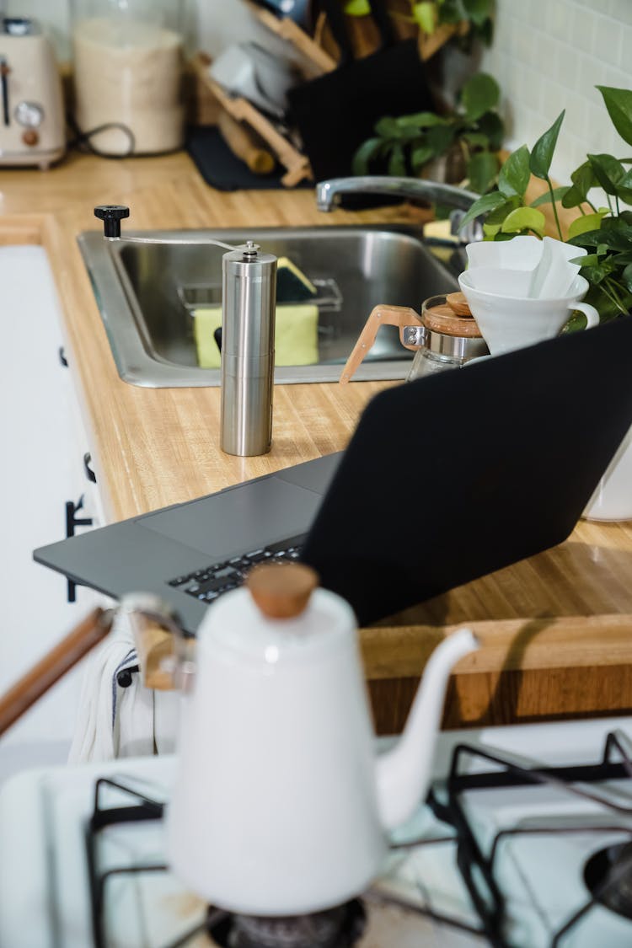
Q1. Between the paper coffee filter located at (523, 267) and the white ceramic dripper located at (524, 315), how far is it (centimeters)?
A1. About 14.1 cm

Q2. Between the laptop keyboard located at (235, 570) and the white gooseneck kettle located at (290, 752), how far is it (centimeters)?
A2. About 41.2 cm

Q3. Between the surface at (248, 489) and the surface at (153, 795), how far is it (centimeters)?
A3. About 44.1 cm

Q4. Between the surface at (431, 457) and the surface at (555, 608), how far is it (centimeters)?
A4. About 25.1 cm

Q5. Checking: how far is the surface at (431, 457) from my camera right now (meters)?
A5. About 1.398 m

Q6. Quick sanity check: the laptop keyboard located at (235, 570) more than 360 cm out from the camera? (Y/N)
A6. N

